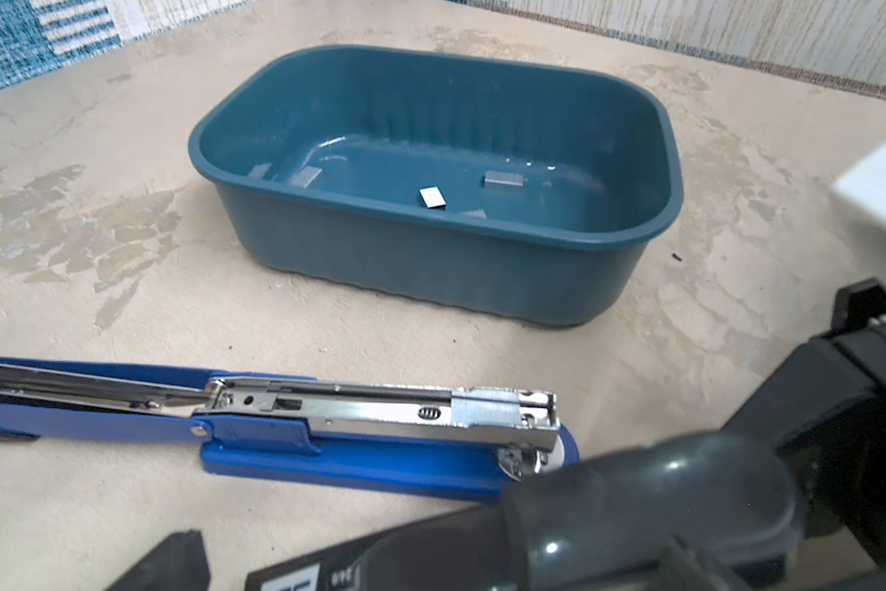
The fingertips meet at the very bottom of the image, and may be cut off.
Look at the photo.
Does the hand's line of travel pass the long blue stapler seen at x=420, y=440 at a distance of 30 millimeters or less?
No.
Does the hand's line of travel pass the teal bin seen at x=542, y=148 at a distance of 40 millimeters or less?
No.
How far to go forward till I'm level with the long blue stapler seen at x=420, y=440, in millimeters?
77 millimeters ahead.
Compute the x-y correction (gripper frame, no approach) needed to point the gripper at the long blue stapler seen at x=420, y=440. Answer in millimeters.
Move 2 millimeters to the left and 42 millimeters down.
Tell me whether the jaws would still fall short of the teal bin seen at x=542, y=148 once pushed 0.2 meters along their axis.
Yes.
